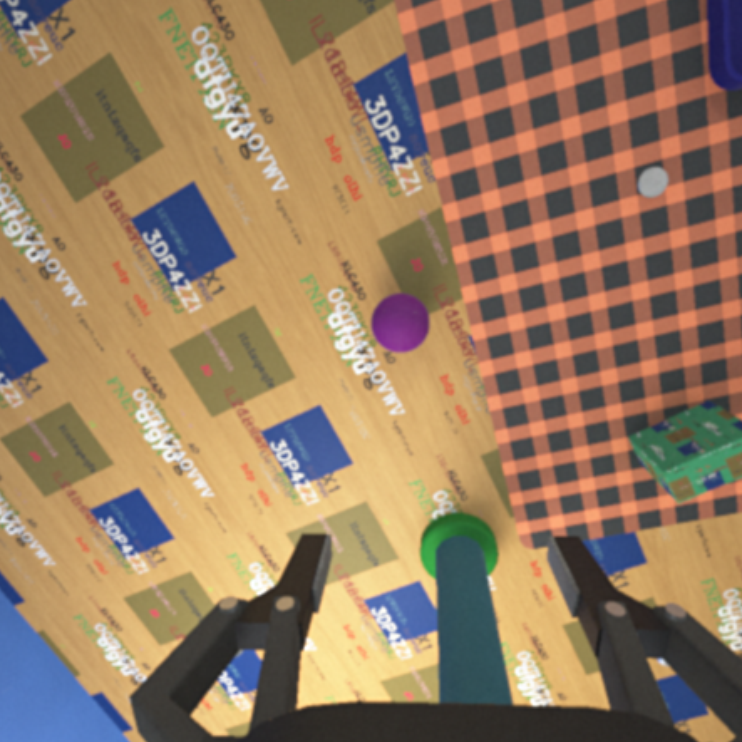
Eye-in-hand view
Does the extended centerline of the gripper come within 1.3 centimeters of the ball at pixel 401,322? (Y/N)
N.
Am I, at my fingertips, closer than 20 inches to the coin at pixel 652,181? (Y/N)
Y.
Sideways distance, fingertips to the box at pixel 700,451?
Around 254 millimeters to the right.
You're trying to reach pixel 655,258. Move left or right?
For pixel 655,258, it's right.
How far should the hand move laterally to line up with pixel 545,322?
Something like 127 millimeters to the right.
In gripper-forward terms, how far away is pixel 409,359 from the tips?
Looks like 325 millimeters.
